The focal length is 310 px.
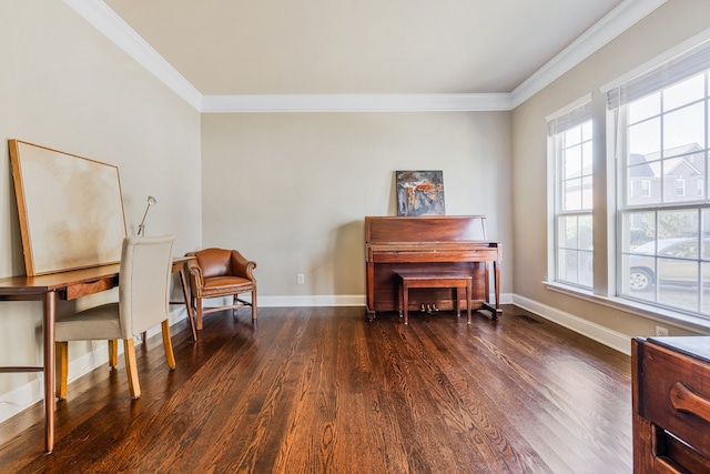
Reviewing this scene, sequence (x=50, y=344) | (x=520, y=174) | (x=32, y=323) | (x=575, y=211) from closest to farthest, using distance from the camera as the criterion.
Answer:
(x=50, y=344), (x=32, y=323), (x=575, y=211), (x=520, y=174)

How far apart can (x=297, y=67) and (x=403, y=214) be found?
1.99 meters

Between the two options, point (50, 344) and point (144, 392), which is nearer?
point (50, 344)

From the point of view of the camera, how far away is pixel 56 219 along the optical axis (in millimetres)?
1920

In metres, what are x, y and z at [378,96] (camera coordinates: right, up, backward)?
(0.29, 1.73, -3.81)

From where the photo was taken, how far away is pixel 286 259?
12.8 ft

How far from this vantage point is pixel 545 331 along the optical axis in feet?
9.59

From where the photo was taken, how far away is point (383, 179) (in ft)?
12.8

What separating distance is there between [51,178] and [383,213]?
2992 millimetres

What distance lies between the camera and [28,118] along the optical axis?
181 cm

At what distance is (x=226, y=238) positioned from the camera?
12.8 feet

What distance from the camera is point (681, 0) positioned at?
1.99m

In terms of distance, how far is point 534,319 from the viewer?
3312mm

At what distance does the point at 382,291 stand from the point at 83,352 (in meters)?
2.69

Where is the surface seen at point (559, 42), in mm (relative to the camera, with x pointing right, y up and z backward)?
(1835, 1741, -2783)

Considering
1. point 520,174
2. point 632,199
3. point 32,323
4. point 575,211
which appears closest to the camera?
point 32,323

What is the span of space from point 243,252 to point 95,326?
7.11ft

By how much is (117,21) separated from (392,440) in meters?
3.46

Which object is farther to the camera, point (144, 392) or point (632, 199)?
point (632, 199)

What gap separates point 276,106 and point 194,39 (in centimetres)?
123

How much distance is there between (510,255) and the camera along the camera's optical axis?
12.9ft

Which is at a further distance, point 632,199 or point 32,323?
point 632,199

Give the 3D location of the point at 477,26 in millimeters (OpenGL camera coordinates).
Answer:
(1000, 1720, -2533)
